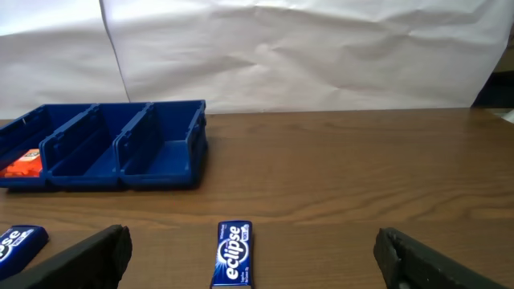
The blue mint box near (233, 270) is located 0.170 metres from the end effector's fingertips.
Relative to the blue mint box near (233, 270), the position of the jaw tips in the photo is higher.
